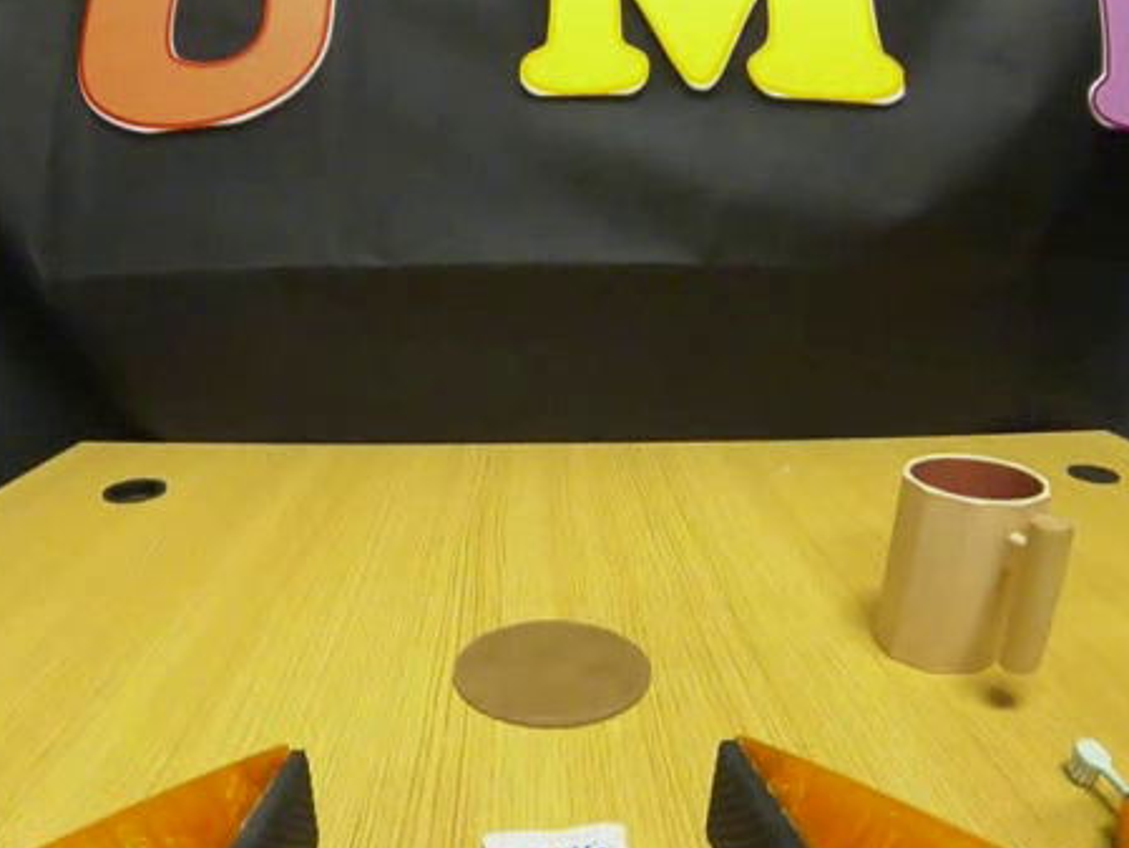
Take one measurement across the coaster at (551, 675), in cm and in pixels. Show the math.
True size ≈ 9.1 cm
Edges: (451, 674), (649, 674)
Size in the image = 649 - 451 = 198 px
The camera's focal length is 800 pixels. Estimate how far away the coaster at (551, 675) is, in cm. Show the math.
Depth = focal length · true size / size in the image = 800 · 9.1 / 198 = 36.8 cm
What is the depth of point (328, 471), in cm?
64.6
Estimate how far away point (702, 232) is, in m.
0.646
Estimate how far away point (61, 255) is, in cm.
63.9
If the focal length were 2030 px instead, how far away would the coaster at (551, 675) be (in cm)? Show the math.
Depth = focal length · true size / size in the image = 2030 · 9.1 / 198 = 93.3 cm
